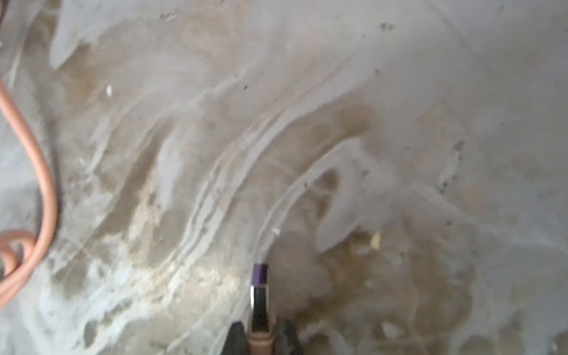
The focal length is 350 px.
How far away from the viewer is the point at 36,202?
4.33 inches

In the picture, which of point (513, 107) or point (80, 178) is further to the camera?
point (80, 178)

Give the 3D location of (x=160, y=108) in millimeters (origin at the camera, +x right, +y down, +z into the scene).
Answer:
(-36, -19, 98)

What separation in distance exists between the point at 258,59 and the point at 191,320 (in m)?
0.075

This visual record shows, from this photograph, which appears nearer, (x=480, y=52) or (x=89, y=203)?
(x=480, y=52)

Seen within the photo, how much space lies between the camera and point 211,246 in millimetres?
104

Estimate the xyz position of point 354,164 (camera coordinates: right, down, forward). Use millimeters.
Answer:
(18, -4, 93)

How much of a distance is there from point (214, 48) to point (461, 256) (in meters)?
0.082

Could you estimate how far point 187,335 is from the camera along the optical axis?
0.111 m

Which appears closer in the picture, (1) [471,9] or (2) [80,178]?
(1) [471,9]

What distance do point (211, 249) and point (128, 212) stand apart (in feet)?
0.091

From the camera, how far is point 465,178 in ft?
0.296

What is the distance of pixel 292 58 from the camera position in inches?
3.54

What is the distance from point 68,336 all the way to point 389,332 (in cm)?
10.2

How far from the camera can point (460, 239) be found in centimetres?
9.3

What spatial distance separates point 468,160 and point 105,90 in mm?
100

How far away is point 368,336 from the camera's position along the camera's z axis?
4.03 inches

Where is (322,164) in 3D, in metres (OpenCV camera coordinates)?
(0.010, -0.004, 0.094)

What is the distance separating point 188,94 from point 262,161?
0.088 feet

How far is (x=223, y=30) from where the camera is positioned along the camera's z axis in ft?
0.298

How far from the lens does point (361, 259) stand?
0.098 meters
